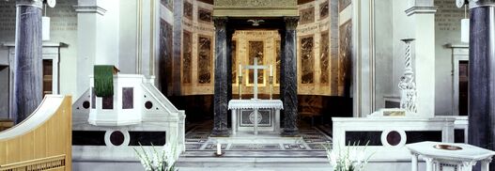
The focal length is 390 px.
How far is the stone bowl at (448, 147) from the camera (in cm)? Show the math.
Edge pixels: (433, 146), (462, 148)
Real span ≈ 37.7 cm
Span in pixels = √((462 - 433)² + (148 - 146)²) = 29 px
Depth = focal length × real span / span in pixels = 390 × 37.7 / 29 = 507.0 cm
